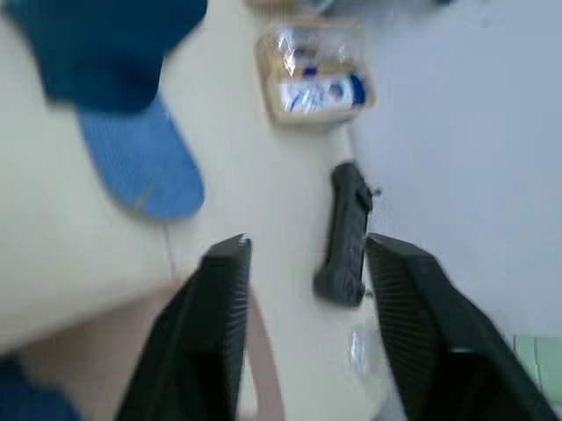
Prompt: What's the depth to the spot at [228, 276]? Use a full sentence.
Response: The estimated depth of the spot at [228, 276] from the camera is 7.2 cm.

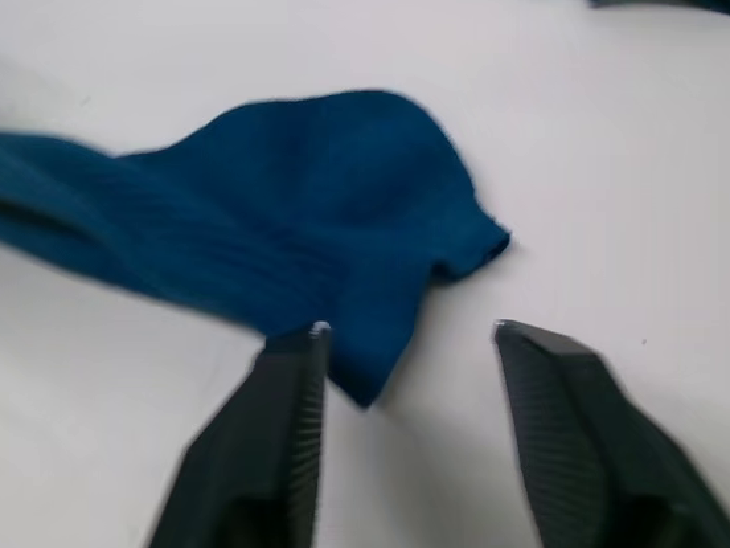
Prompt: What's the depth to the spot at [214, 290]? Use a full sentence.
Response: The estimated depth of the spot at [214, 290] from the camera is 13.0 cm.

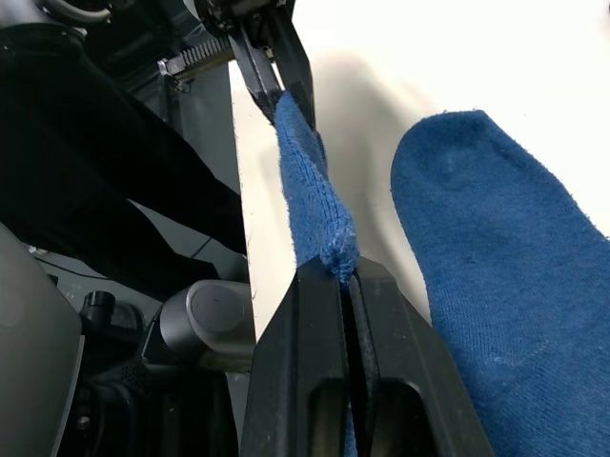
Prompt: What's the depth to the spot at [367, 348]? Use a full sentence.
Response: The estimated depth of the spot at [367, 348] from the camera is 6.2 cm.

